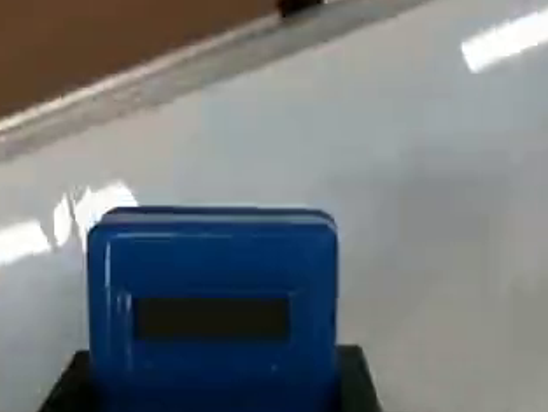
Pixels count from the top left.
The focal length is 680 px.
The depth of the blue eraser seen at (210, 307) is 134 millimeters.
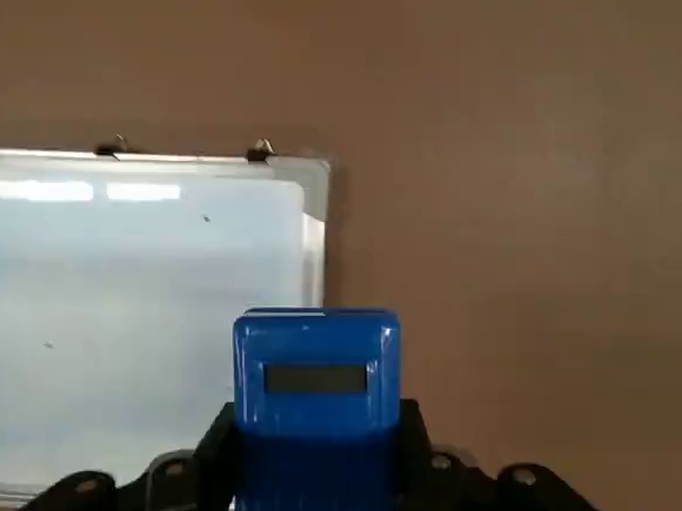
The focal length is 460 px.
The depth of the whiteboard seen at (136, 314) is 364 millimeters.
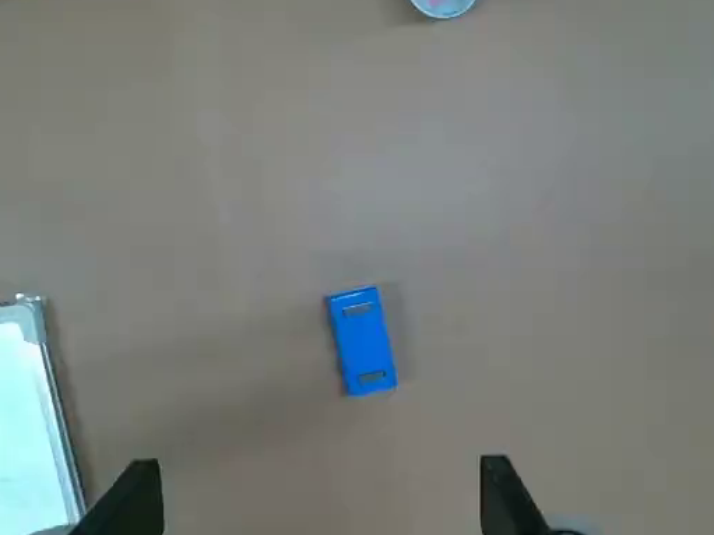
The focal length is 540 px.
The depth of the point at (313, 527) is 596 millimeters.
